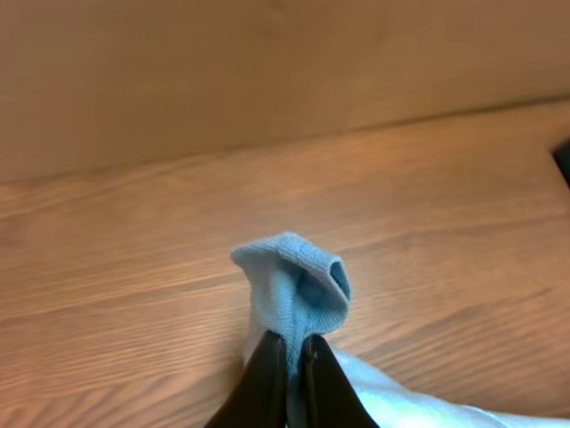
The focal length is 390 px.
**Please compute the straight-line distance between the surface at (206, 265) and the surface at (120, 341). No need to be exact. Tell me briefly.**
About 118 millimetres, straight-line.

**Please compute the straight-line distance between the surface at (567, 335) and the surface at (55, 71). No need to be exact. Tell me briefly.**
About 589 millimetres, straight-line.

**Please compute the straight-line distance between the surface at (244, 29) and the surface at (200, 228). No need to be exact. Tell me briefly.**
About 236 millimetres, straight-line.

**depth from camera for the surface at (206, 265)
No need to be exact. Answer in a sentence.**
The camera is 449 millimetres from the surface at (206, 265).

